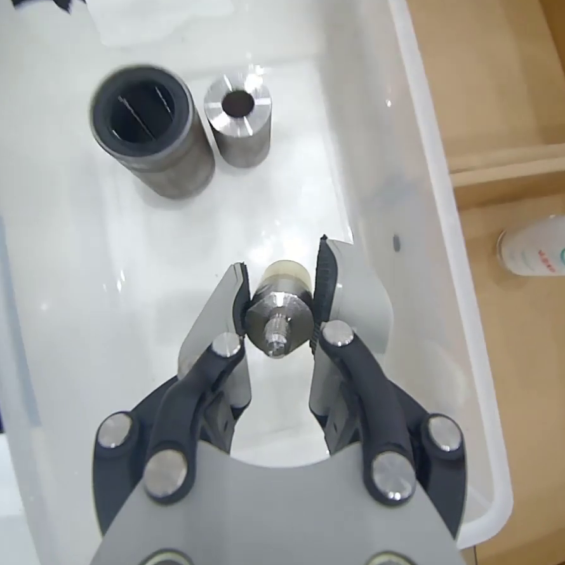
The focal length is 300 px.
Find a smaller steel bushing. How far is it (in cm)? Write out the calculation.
Position in the image: (239, 120)
Edges: (227, 75), (258, 163)
Size in pixels = sqrt((258 - 227)^2 + (163 - 75)^2) = 93 px
True size: about 5.6 cm
Depth = focal length * true size / size in pixels = 300 * 5.6 / 93 = 18.1 cm
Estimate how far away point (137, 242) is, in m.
0.210
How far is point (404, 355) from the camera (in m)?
0.186
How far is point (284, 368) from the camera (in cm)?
21.5
